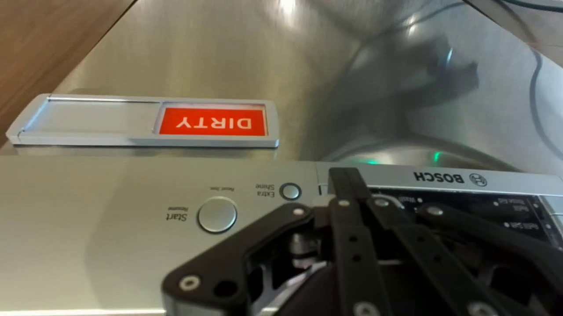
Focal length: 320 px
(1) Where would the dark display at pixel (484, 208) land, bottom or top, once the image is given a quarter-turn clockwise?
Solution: bottom
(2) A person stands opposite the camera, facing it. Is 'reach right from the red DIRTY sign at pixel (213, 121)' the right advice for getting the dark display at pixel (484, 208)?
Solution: no
